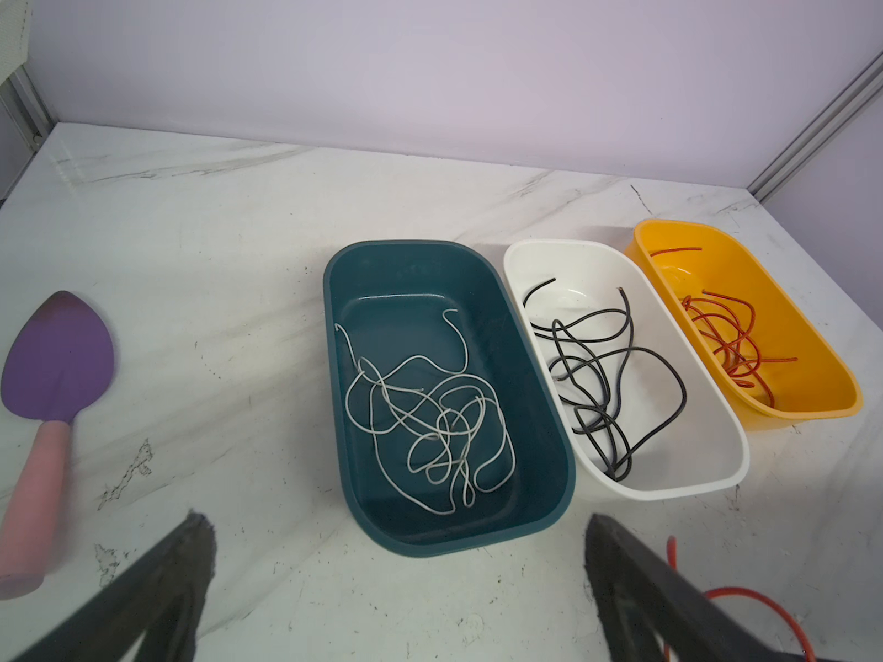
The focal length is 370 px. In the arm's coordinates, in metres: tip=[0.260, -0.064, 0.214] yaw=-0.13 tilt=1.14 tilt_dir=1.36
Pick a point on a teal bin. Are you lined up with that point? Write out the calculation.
Teal bin: pixel (393, 283)
Going straight down, the gripper lands at: (349, 603)
Error right in the picture ~ 0.022 m
Error up in the picture ~ 0.249 m
Picture right, in the arm's axes = (cos(yaw), sin(yaw)) = (cos(-0.13), sin(-0.13)) = (0.992, -0.130)
Picture up, in the arm's axes = (-sin(yaw), cos(yaw)) = (0.130, 0.992)
Move = error right * picture right + error up * picture up = 0.022 * (0.992, -0.130) + 0.249 * (0.130, 0.992) = (0.054, 0.244) m
New position = tip + move = (0.260, -0.064) + (0.054, 0.244) = (0.314, 0.180) m
Length of the move = sqrt(0.054**2 + 0.244**2) = 0.250 m
Lined up (within 0.02 m)? 0.250 >= 0.02, so no
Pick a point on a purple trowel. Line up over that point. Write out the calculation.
Purple trowel: pixel (58, 370)
Going straight down, the gripper lands at: (349, 603)
Error right in the picture ~ -0.237 m
Error up in the picture ~ 0.136 m
Picture right, in the arm's axes = (cos(yaw), sin(yaw)) = (cos(-0.13), sin(-0.13)) = (0.992, -0.130)
Picture up, in the arm's axes = (-sin(yaw), cos(yaw)) = (0.130, 0.992)
Move = error right * picture right + error up * picture up = -0.237 * (0.992, -0.130) + 0.136 * (0.130, 0.992) = (-0.217, 0.166) m
New position = tip + move = (0.260, -0.064) + (-0.217, 0.166) = (0.043, 0.102) m
Length of the move = sqrt((-0.217)**2 + 0.166**2) = 0.273 m
Already lined up (within 0.02 m)? 0.273 >= 0.02, so no
